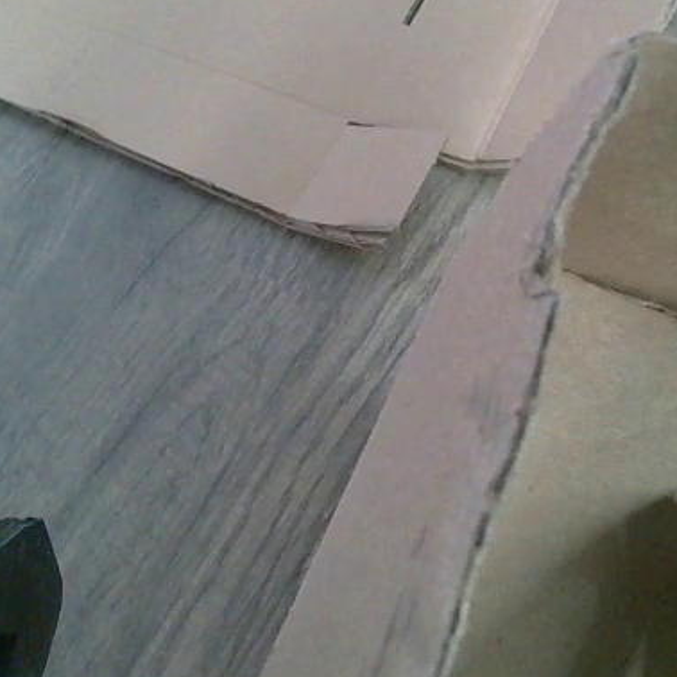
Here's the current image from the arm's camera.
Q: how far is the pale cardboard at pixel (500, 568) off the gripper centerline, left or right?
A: right: 1.5 centimeters
